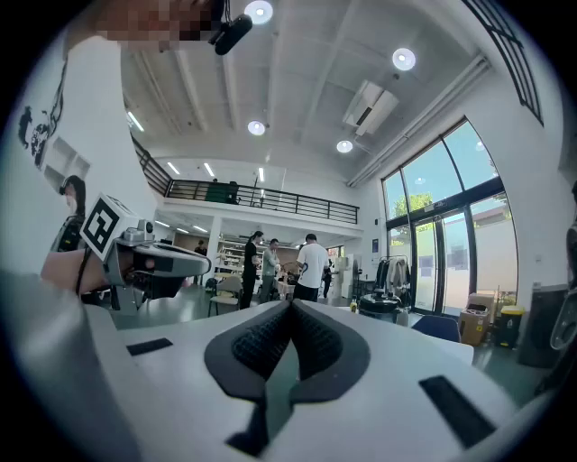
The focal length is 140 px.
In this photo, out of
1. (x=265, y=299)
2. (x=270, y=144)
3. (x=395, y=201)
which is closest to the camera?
(x=265, y=299)

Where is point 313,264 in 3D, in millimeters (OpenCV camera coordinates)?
(507, 628, 2693)

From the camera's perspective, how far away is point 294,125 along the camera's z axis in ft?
17.632

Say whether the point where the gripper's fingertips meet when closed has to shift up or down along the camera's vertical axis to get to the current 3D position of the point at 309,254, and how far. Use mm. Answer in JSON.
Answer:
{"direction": "down", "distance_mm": 382}

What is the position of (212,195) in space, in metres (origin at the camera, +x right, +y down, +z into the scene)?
(-3.555, -1.807, 5.757)

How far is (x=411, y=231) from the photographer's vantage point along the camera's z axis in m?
3.844

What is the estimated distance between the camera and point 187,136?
5.417m

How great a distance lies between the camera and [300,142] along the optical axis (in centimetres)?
616.8

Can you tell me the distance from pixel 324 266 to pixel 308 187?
16.428ft

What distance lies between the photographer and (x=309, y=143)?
6191 millimetres

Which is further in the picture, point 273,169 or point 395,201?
point 273,169

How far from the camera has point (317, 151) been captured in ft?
21.475

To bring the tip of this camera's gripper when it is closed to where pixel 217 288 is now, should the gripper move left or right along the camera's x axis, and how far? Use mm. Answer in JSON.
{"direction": "left", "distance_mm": 1712}

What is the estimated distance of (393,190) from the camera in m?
4.937

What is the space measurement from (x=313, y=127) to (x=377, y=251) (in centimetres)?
622.6

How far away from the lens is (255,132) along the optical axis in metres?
4.611

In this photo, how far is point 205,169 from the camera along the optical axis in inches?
291.25

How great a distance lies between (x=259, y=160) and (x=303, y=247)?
561.4 cm

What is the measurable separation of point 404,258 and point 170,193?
33.504 feet

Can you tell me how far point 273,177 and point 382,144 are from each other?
567.6 centimetres

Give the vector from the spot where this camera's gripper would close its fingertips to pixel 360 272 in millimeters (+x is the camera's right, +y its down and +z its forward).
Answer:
(2856, 1460, 4814)

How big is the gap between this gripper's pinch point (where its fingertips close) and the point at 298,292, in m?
2.927

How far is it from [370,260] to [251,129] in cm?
743.8

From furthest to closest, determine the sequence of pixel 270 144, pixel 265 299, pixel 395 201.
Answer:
pixel 270 144 → pixel 395 201 → pixel 265 299

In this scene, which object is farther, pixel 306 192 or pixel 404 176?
pixel 306 192

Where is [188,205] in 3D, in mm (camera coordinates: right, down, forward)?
(-4419, -1275, 5196)

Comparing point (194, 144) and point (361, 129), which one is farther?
point (194, 144)
